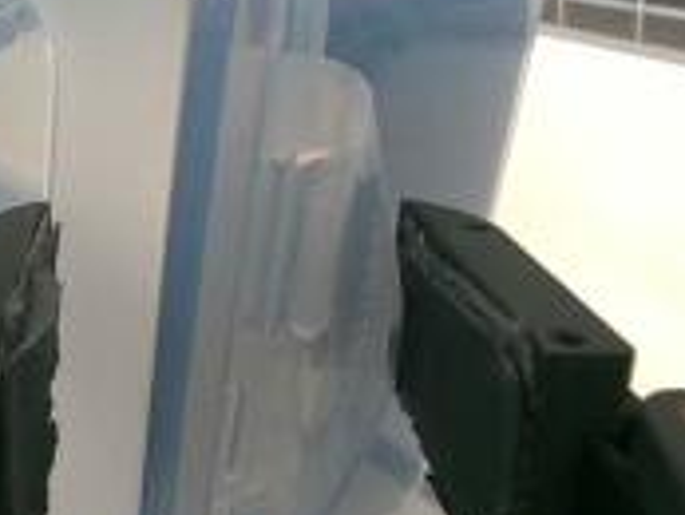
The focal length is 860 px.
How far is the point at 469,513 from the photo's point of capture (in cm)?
8.7

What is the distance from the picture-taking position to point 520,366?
79mm

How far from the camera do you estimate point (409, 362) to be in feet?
0.326

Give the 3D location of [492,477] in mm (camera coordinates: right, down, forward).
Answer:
(13, 20, 82)

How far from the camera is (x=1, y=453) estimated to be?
0.069 metres

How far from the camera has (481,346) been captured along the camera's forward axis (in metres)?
0.084

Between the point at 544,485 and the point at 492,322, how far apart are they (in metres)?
0.014

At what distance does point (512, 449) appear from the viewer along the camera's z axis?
79mm

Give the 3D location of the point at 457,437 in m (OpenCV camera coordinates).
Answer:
(0.011, 0.017, 0.089)

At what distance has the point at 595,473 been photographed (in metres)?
0.078

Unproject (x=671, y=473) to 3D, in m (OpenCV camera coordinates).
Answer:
(0.023, 0.016, 0.070)

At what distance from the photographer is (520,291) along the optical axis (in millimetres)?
87

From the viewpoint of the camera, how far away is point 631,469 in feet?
0.249
